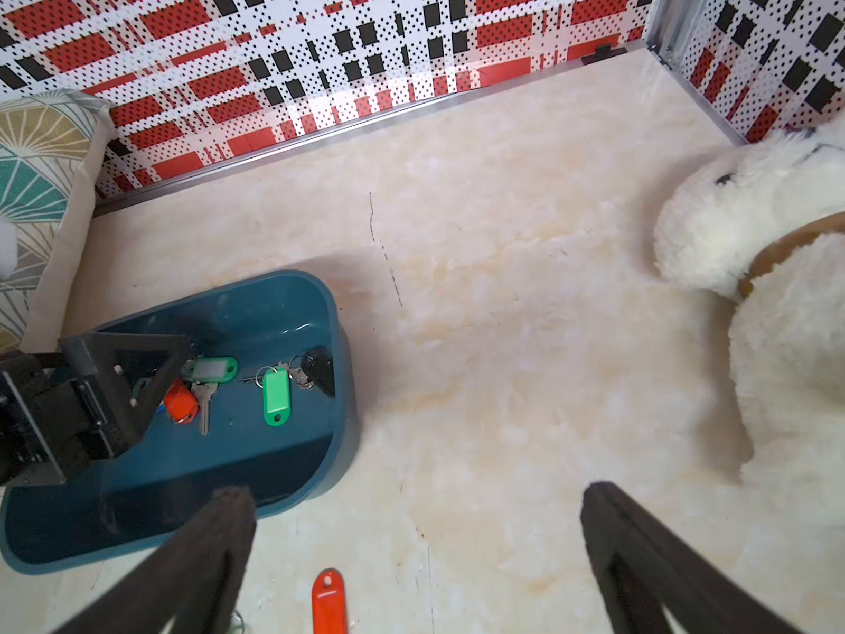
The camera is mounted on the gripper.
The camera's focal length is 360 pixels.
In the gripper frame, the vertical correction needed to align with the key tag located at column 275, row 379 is 4 inches down.
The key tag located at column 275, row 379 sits 10 inches from the gripper's fingertips.
